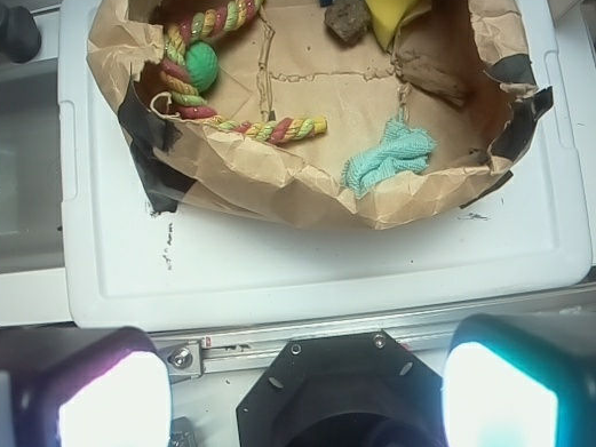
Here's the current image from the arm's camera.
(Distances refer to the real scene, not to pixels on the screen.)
The spot at pixel (56,10) to the spot at pixel (289,113), how far? -> approximately 0.230m
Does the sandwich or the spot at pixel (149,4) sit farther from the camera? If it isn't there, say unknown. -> unknown
Find the distance between the spot at pixel (263,16) and the blue cloth located at (389,160). If it isn't there, say unknown. -> approximately 0.163m
